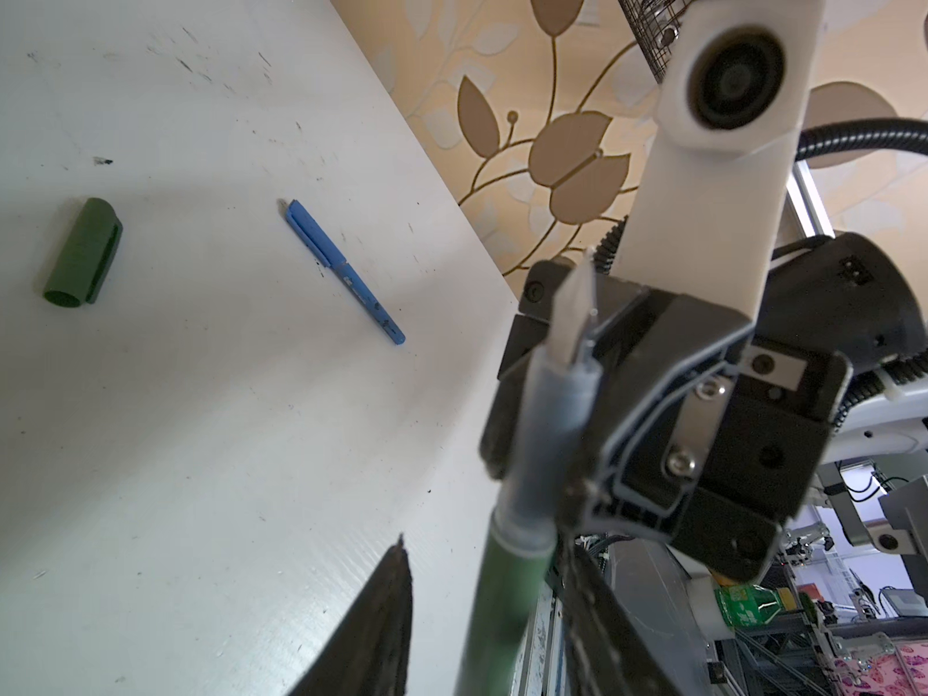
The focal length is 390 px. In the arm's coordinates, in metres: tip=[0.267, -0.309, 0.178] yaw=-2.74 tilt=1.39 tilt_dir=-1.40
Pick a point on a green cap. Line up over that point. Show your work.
Green cap: at (83, 253)
Spot straight below the gripper: (191, 669)
Gap right in the picture ~ -0.126 m
Gap up in the picture ~ 0.133 m
Picture right, in the arm's axes = (cos(yaw), sin(yaw)) = (cos(-2.74), sin(-2.74)) = (-0.920, -0.391)
Picture up, in the arm's axes = (-sin(yaw), cos(yaw)) = (0.391, -0.920)
Move = gap right * picture right + gap up * picture up = -0.126 * (-0.920, -0.391) + 0.133 * (0.391, -0.920) = (0.168, -0.073) m
New position = tip + move = (0.267, -0.309) + (0.168, -0.073) = (0.435, -0.382) m
Distance to move = sqrt(0.168**2 + (-0.073)**2) = 0.183 m
Lined up before moving (within 0.02 m)? 0.183 >= 0.02, so no
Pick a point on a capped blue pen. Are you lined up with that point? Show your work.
Capped blue pen: at (343, 271)
Spot straight below the gripper: (191, 669)
Gap right in the picture ~ -0.014 m, after correcting for the viewing angle (in raw pixels, the point is right of the landing spot)
Gap up in the picture ~ 0.247 m
Picture right, in the arm's axes = (cos(yaw), sin(yaw)) = (cos(-2.74), sin(-2.74)) = (-0.920, -0.391)
Picture up, in the arm's axes = (-sin(yaw), cos(yaw)) = (0.391, -0.920)
Move = gap right * picture right + gap up * picture up = -0.014 * (-0.920, -0.391) + 0.247 * (0.391, -0.920) = (0.109, -0.222) m
New position = tip + move = (0.267, -0.309) + (0.109, -0.222) = (0.376, -0.531) m
Distance to move = sqrt(0.109**2 + (-0.222)**2) = 0.247 m
Lined up (within 0.02 m)? 0.247 >= 0.02, so no
